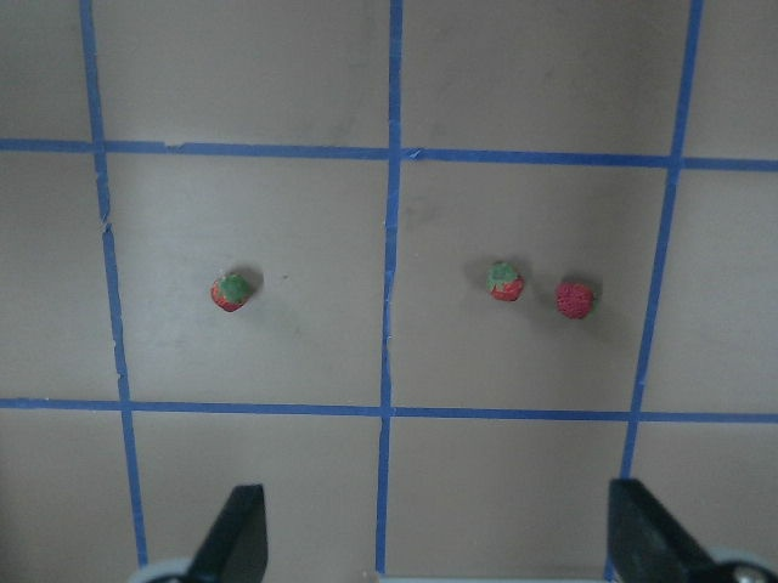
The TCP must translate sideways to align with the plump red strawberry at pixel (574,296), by 14.1 cm right.
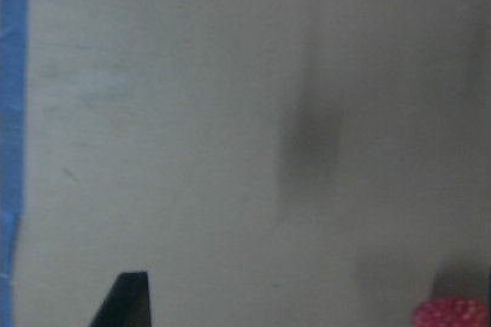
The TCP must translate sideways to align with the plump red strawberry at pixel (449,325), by 4.4 cm right.
